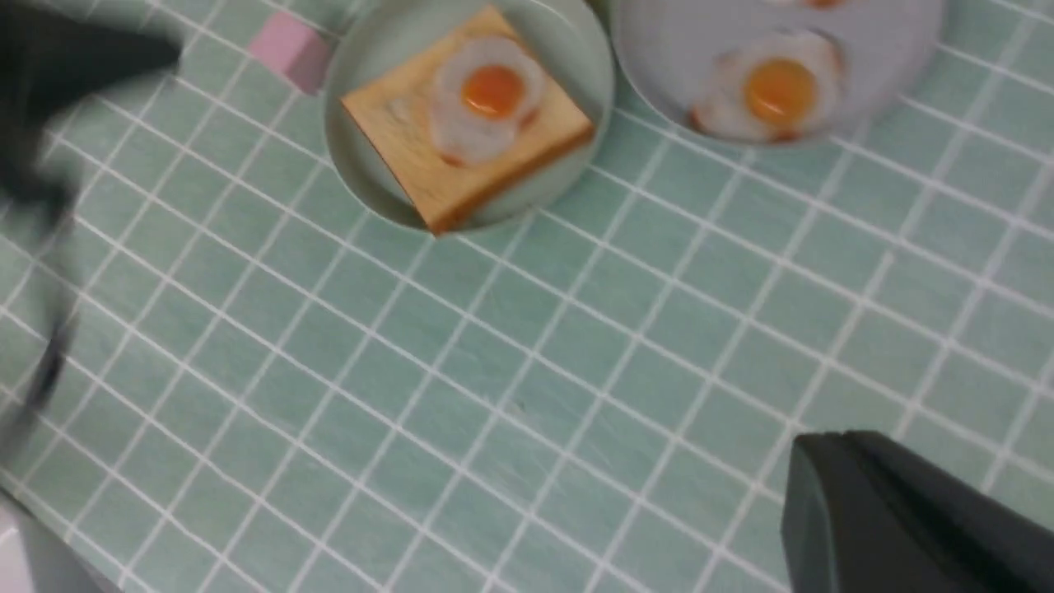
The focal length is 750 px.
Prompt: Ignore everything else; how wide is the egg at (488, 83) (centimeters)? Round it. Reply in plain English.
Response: For the egg at (488, 83), the width is 8 centimetres.

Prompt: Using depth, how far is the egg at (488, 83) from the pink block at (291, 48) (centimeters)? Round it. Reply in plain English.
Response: Between the egg at (488, 83) and the pink block at (291, 48), the distance is 14 centimetres.

